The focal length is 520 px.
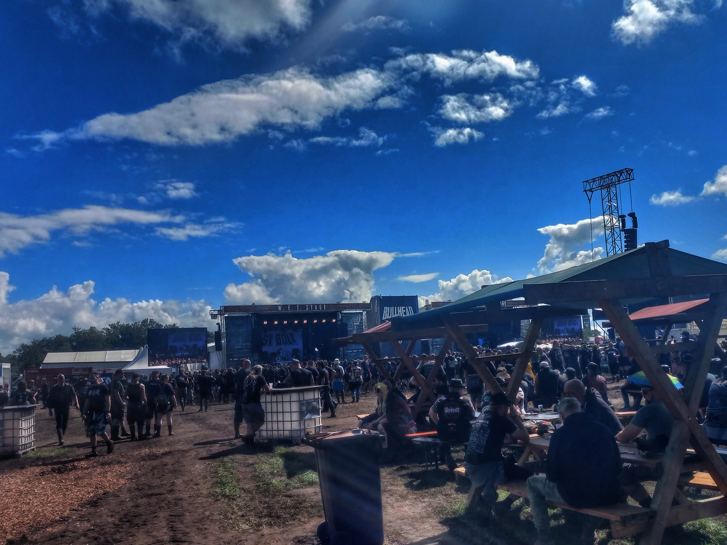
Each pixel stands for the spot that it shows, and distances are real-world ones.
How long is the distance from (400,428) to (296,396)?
9.57 feet

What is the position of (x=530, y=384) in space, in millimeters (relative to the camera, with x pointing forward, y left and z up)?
(12158, -4019, -2728)

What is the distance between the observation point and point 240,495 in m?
7.33

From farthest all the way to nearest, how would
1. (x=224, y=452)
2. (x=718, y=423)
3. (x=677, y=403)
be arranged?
(x=224, y=452) > (x=718, y=423) > (x=677, y=403)

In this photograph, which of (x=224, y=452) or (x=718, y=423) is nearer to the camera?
(x=718, y=423)

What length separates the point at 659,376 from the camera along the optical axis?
4016 millimetres

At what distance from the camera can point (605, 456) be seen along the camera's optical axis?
4.26 meters

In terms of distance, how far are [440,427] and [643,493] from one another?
2.96 metres

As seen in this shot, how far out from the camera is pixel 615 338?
2965cm

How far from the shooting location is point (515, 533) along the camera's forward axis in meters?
5.16

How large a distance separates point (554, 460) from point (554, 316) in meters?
3.84

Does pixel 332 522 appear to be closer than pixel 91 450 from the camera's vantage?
Yes

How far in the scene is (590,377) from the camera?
8304 millimetres

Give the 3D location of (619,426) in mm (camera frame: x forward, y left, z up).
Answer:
(5718, -2930, -1774)

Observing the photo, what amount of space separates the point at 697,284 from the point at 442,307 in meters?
3.84

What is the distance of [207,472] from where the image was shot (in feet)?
29.5

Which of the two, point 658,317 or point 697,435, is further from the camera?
point 658,317

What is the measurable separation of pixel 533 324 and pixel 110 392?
1059 centimetres

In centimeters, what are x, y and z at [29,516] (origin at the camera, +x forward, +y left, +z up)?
(693, 447, -330)

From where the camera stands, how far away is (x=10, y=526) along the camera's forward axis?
256 inches

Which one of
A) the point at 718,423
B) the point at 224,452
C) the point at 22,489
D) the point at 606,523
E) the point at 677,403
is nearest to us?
the point at 677,403

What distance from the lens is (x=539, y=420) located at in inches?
317

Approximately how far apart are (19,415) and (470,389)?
10.5 meters
